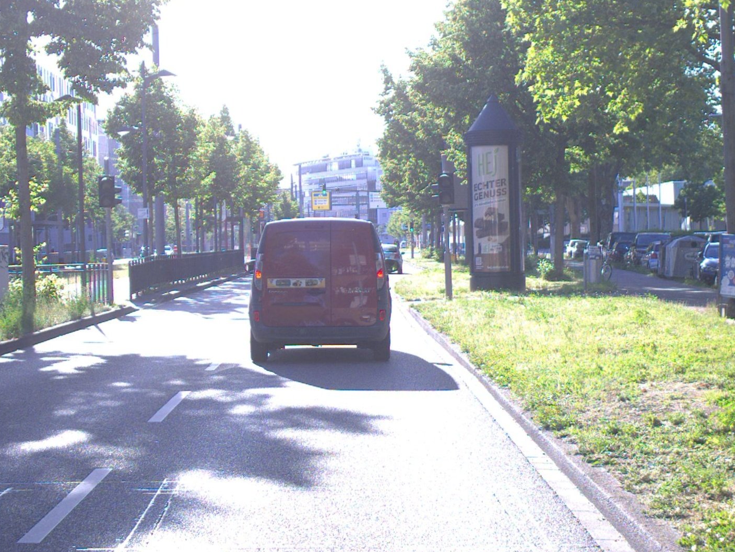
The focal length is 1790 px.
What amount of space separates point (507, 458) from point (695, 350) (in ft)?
24.2

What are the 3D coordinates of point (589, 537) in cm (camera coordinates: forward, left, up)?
(919, -114, -133)

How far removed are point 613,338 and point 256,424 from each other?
27.7 feet

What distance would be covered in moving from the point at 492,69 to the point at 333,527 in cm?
4280

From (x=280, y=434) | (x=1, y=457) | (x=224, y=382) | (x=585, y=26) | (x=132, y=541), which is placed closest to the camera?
(x=132, y=541)

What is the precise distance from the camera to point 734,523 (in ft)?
28.4

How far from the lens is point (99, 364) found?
2190cm

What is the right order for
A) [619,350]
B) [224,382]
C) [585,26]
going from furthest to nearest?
[585,26]
[619,350]
[224,382]

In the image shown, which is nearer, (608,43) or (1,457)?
(1,457)

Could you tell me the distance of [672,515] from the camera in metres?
9.13

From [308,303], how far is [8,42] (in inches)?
536

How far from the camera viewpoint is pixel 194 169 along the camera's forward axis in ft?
180

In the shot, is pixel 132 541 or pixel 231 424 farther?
pixel 231 424

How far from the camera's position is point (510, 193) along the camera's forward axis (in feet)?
159

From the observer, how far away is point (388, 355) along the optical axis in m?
23.6

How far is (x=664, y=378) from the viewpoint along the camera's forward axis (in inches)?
647

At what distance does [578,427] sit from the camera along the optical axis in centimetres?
1318

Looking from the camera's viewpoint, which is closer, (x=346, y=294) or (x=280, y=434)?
(x=280, y=434)

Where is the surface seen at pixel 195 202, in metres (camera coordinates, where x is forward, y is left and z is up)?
(64.23, 6.18, 2.63)

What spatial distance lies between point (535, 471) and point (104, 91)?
23.6 metres

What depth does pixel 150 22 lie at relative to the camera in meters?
33.9

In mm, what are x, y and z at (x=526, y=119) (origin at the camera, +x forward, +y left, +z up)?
(48675, -4346, 4215)

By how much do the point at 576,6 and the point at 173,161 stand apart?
20482mm
